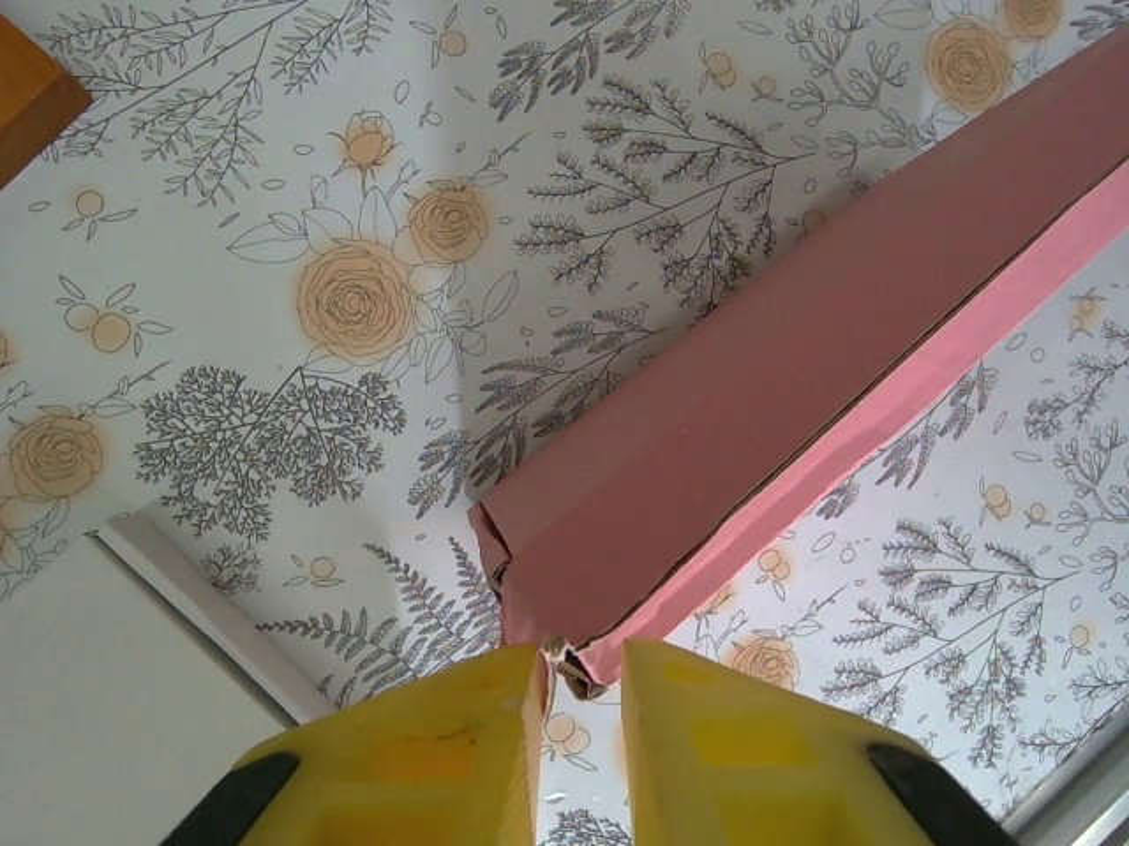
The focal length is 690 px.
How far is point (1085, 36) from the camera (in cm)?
28.8
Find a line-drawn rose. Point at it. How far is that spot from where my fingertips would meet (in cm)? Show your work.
Where the fingertips would meet: pixel (583, 675), depth ≈ 9.4 cm
Line-drawn rose: pixel (355, 291), depth ≈ 23.5 cm
Ahead = object depth − fingertip depth = 23.5 − 9.4 = 14.1 cm
Right of the fingertips ≈ -7.5 cm
Down from the fingertips ≈ -8.0 cm
Straight-line distance = √(ahead² + right² + down²) = √(14.1² + (-7.5)² + (-8.0)²) = 17.9 cm
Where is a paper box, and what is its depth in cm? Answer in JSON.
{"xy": [613, 533], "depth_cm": 13.3}
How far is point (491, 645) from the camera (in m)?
0.239
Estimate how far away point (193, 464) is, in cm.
22.4
